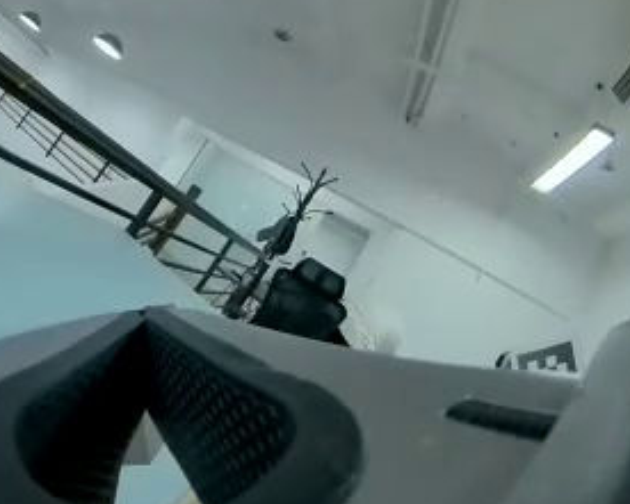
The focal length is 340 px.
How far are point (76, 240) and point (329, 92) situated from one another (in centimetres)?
422.7

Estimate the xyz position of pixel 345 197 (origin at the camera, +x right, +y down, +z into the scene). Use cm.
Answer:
(37.3, -62.8, 431.5)

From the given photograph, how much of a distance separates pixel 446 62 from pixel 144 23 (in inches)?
161.83

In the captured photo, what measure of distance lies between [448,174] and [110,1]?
517.7 centimetres

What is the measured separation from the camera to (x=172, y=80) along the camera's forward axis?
14.281ft

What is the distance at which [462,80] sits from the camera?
10.841 feet

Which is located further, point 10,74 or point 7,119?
point 7,119

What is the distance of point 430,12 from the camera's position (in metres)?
2.576

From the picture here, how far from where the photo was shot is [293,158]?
437.4 centimetres

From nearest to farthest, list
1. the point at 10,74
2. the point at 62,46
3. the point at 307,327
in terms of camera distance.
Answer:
the point at 10,74 < the point at 307,327 < the point at 62,46

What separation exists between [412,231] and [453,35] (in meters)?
2.108

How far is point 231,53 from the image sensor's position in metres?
4.262

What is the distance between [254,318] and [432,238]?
2.683 m

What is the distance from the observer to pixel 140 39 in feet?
13.813

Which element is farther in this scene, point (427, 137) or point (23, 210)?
point (427, 137)

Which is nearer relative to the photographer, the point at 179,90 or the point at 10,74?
the point at 10,74

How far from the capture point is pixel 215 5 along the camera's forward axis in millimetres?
3317

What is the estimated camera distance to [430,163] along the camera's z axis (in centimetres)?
429.5

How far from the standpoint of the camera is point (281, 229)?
93.14 inches

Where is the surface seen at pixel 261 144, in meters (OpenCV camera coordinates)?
(-0.635, -1.361, 4.387)

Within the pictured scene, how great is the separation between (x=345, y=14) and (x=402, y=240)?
2.524 metres

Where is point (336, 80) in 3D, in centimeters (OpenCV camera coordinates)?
(40.3, -211.8, 427.6)

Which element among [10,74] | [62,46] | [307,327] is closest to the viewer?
[10,74]
